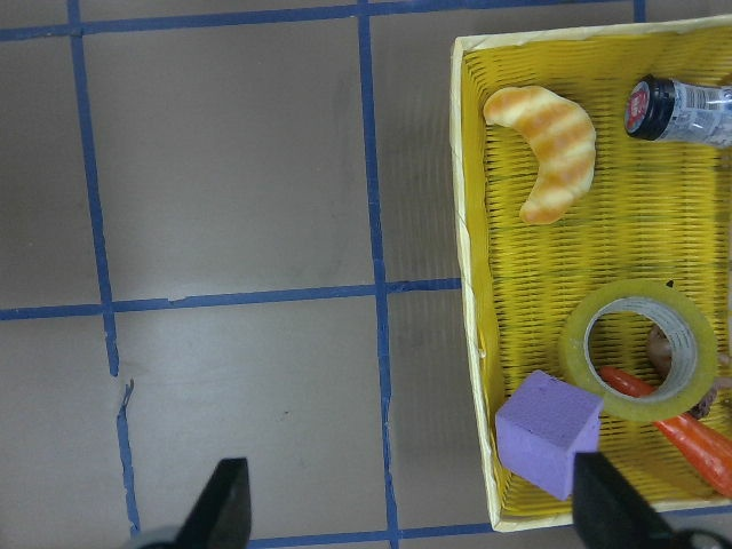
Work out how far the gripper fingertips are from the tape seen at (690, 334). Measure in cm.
34.7 cm

